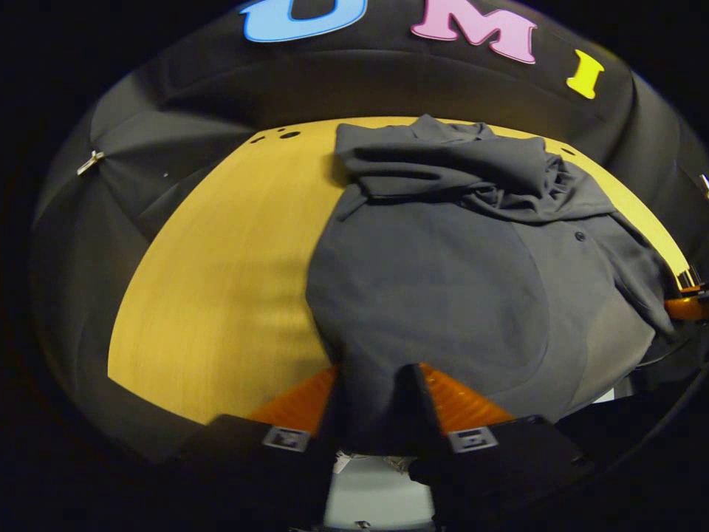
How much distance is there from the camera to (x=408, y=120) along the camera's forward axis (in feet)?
1.756

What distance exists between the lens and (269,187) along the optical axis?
0.295 meters

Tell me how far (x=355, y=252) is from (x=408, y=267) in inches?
1.81

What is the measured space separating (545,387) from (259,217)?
316 mm

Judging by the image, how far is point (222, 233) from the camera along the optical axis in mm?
236

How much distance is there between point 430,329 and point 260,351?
118 mm

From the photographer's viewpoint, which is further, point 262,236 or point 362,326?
point 262,236

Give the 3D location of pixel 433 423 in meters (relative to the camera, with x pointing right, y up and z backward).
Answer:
(0.029, -0.069, -0.069)

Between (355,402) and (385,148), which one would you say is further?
(385,148)

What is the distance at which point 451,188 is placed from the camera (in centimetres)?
21.1

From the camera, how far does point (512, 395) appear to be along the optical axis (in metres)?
0.102

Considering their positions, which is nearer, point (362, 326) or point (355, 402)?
point (355, 402)

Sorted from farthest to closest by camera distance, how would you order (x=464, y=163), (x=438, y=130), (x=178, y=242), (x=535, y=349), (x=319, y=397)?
(x=438, y=130) → (x=178, y=242) → (x=464, y=163) → (x=535, y=349) → (x=319, y=397)

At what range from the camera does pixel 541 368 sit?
0.109 metres

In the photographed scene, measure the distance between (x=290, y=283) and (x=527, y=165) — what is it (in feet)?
0.876

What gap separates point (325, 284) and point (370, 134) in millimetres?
244

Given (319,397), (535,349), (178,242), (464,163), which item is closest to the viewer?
(319,397)

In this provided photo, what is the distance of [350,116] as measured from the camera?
55.8cm

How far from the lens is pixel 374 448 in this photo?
0.091 meters

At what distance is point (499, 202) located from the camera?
212mm

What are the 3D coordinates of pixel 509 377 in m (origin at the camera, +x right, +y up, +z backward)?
(0.098, -0.082, -0.112)

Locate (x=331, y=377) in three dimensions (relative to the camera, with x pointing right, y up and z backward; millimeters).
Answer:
(-14, -70, -118)

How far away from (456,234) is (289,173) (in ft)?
0.838
